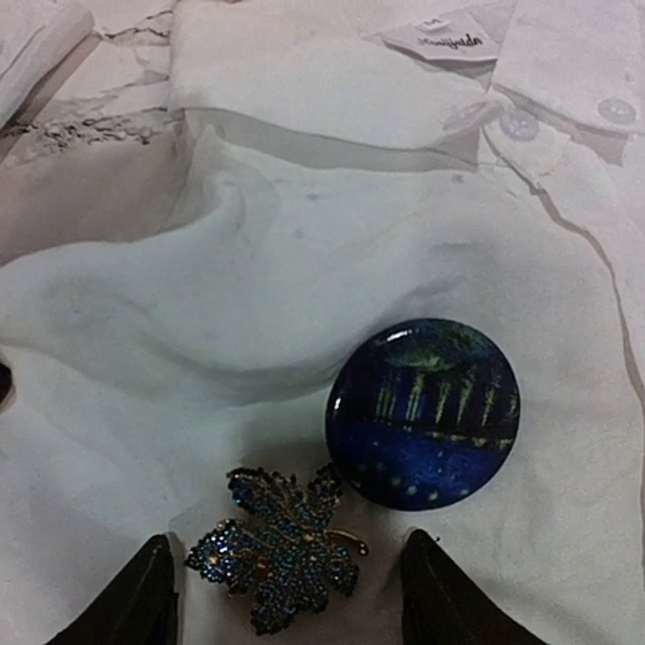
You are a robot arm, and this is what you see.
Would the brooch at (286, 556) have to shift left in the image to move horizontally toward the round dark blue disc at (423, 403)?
no
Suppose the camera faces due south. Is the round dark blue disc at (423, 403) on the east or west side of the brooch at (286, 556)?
west
